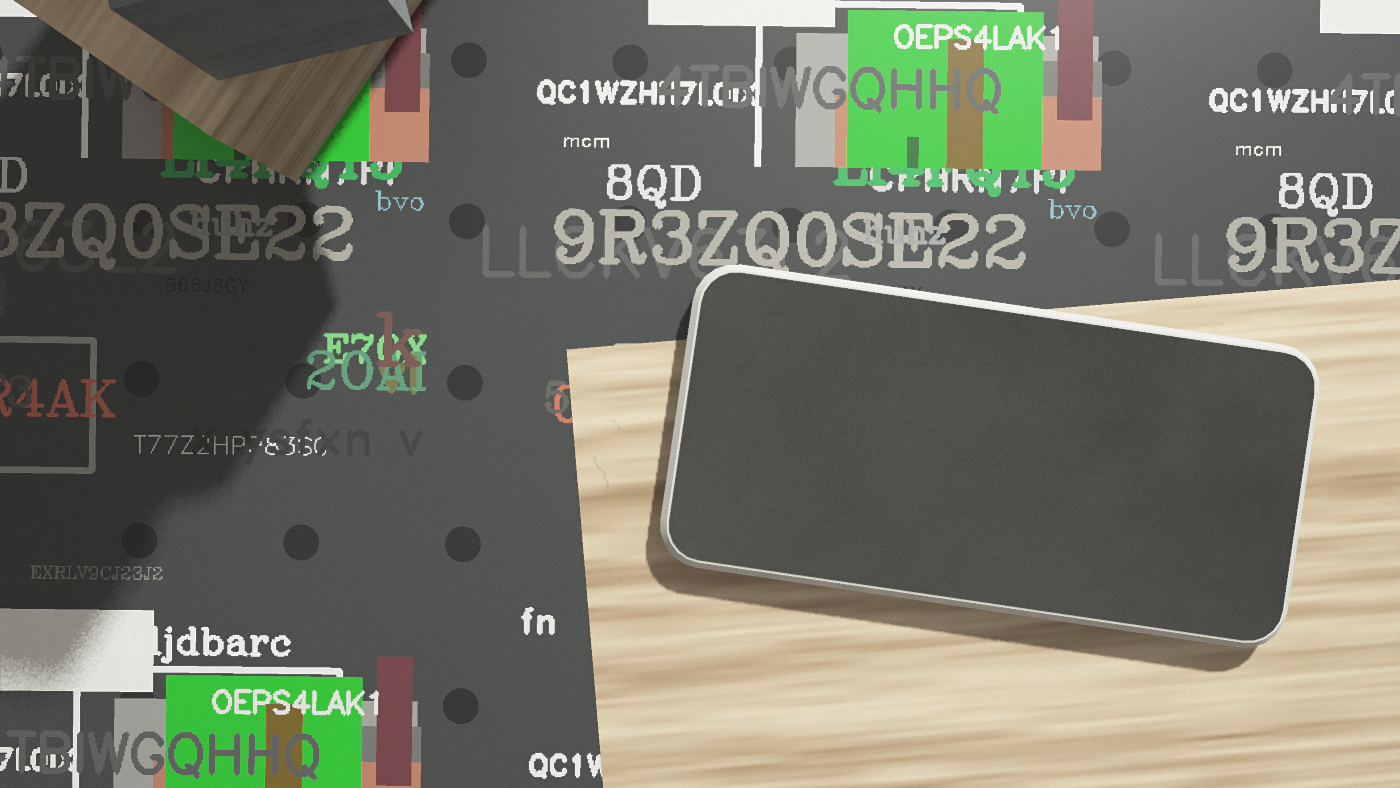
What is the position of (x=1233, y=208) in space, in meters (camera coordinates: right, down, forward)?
(0.127, -0.044, 0.266)

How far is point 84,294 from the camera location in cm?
26.5

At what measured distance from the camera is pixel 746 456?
25.7 cm

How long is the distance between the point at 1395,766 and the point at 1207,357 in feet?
0.357

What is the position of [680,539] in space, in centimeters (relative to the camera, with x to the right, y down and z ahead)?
(-0.4, 3.4, 25.7)

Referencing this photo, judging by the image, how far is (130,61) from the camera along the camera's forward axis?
0.219 m

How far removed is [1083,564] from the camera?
0.257m

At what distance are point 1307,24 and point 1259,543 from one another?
0.124 m

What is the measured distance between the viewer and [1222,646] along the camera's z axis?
26.5cm

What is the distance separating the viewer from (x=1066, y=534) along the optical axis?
25.7 centimetres

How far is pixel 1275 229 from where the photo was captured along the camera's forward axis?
10.47 inches

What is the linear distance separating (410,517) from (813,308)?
107mm

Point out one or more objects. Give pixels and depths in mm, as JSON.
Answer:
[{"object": "phone", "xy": [989, 456], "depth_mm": 257}]

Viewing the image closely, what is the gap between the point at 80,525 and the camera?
0.265m

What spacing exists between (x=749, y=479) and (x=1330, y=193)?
0.509 feet
